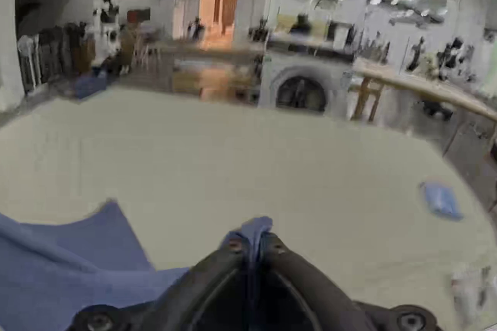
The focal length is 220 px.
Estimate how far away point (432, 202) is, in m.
0.479
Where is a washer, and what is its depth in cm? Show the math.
Position in the image: (309, 82)
Opposite edges: (261, 77), (348, 90)
Span in pixels = sqrt((348 - 261)**2 + (90 - 77)**2) = 88 px
Actual span ~ 58.3 cm
Distance from the camera = focal length * actual span / span in pixels = 220 * 58.3 / 88 = 145.8 cm
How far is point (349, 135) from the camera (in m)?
0.815
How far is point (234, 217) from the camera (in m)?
0.431
